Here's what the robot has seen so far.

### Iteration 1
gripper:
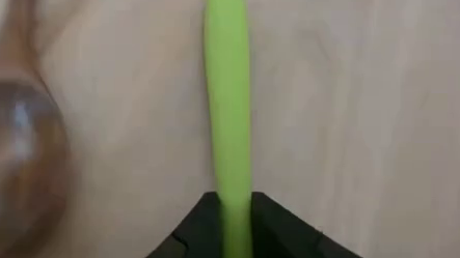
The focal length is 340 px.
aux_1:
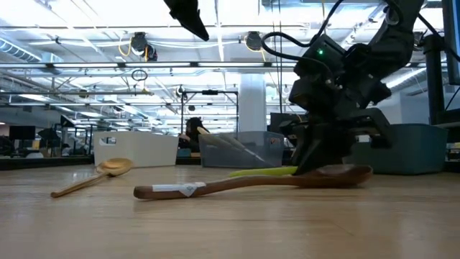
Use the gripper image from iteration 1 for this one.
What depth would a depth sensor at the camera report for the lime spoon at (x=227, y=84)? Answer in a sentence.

The distance between the lens and the lime spoon at (x=227, y=84) is 4.6 inches.


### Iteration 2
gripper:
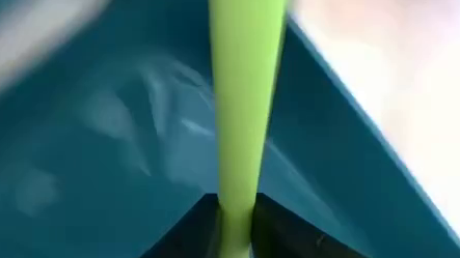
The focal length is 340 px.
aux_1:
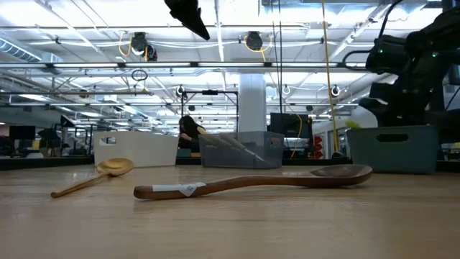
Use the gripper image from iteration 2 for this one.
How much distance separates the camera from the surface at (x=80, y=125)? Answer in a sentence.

The distance from the camera to the surface at (x=80, y=125) comes out to 5.1 inches.

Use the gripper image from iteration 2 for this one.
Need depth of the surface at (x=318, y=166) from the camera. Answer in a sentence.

The picture puts the surface at (x=318, y=166) at a depth of 6.9 inches.

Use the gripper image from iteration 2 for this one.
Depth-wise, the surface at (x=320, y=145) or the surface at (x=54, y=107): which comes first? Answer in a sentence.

Between the surface at (x=320, y=145) and the surface at (x=54, y=107), the lens is nearest to the surface at (x=54, y=107).

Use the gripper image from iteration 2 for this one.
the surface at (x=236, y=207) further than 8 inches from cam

No

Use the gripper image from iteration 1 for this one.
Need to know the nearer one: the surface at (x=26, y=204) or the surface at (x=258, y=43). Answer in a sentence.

Of the surface at (x=26, y=204) and the surface at (x=258, y=43), the lower depth value goes to the surface at (x=26, y=204).

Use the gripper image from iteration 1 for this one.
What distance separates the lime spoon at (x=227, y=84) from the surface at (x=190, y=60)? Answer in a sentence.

The lime spoon at (x=227, y=84) and the surface at (x=190, y=60) are 0.8 inches apart.

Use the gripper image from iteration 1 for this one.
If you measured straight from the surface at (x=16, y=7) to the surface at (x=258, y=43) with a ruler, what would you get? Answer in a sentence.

As the crow flies, the surface at (x=16, y=7) to the surface at (x=258, y=43) is 3.8 inches.

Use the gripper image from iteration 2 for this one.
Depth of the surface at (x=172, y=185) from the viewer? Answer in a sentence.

In camera coordinates, the surface at (x=172, y=185) has a depth of 5.6 inches.

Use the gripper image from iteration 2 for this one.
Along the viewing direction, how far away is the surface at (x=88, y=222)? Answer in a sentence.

Seen from the camera, the surface at (x=88, y=222) lies at a depth of 4.9 inches.

